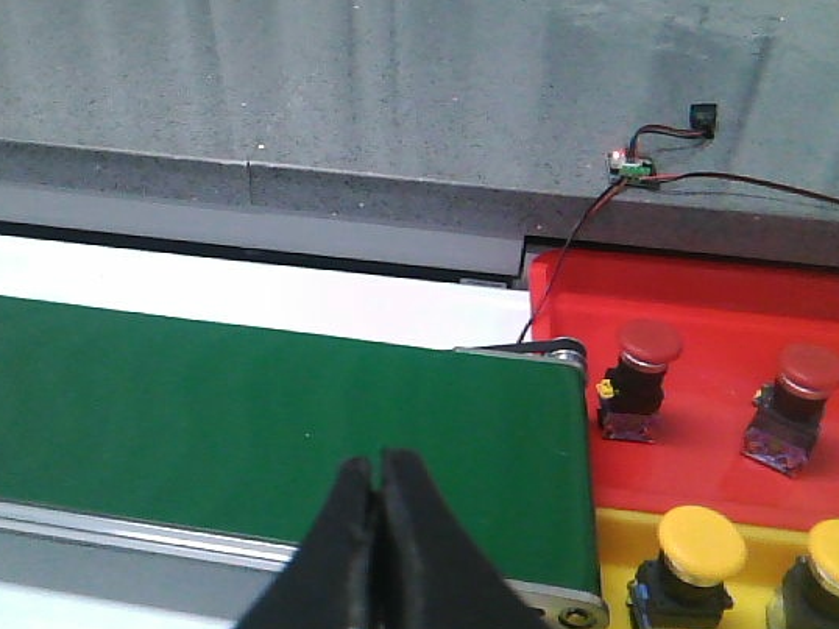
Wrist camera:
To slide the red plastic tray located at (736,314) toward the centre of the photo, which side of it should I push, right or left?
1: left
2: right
2
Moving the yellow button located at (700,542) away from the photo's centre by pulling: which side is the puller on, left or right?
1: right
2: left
1
